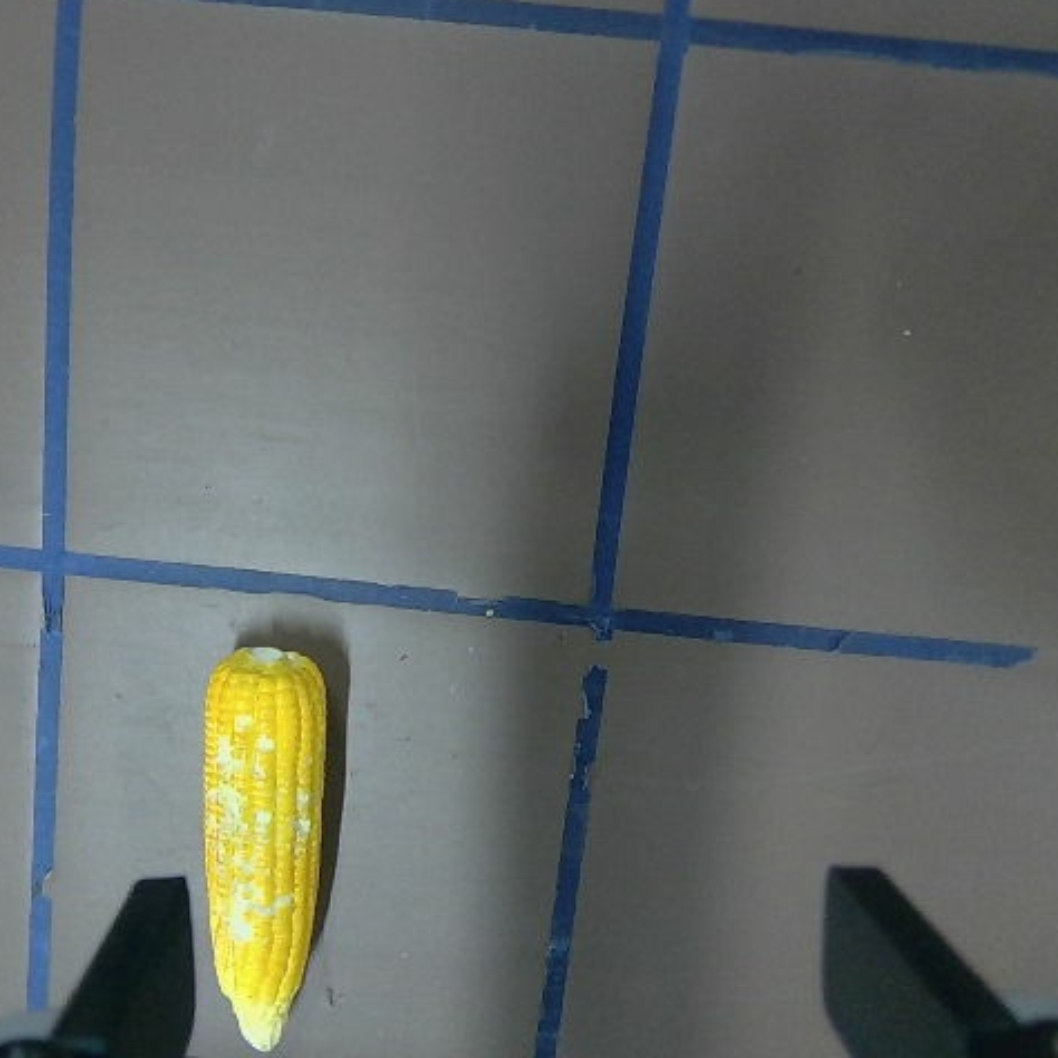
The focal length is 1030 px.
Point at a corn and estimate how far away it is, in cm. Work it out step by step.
Location: (266, 713)
Edge pixels: (207, 847), (319, 851)
Size in the image = √((319 - 207)² + (851 - 847)²) = 112 px
Physical size ≈ 4.6 cm
Depth = focal length × physical size / size in the image = 1030 × 4.6 / 112 = 42.3 cm
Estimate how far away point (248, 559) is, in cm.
44.8
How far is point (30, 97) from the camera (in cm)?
41.7
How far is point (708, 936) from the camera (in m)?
0.471
